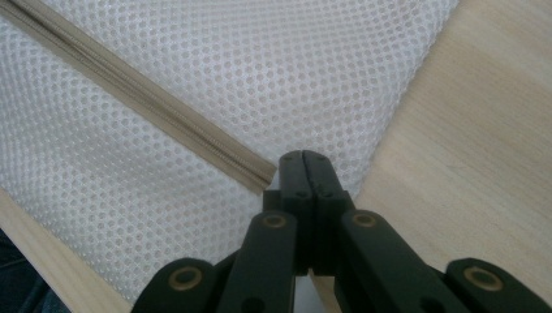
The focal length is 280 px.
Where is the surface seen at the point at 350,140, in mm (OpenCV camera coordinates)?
(26, -6, 98)

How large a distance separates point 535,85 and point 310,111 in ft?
0.324

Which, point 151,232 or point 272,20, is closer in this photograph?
point 151,232

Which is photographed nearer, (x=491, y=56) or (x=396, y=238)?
(x=396, y=238)

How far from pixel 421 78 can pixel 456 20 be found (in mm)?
32

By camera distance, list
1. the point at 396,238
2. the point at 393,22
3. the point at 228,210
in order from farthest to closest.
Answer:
1. the point at 393,22
2. the point at 228,210
3. the point at 396,238

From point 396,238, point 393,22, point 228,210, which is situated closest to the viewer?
point 396,238

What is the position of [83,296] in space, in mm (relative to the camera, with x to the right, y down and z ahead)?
(-78, 57, 114)

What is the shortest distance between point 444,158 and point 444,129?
12 mm

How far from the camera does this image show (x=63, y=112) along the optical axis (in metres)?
0.119

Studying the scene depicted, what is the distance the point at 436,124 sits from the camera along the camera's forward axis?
117 mm

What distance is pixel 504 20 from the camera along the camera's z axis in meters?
0.120

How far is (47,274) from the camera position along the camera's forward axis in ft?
0.385

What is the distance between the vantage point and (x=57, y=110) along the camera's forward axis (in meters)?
0.120

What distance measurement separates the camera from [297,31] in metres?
0.124

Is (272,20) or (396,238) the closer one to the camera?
(396,238)

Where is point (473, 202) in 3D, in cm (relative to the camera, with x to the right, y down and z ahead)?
(7.9, 1.9, 11.2)

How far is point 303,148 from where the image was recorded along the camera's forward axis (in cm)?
9.8

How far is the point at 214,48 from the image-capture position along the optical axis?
10.8 cm

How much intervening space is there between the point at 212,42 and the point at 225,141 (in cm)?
4.3

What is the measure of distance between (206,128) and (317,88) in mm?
41

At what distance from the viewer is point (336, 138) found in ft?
0.322
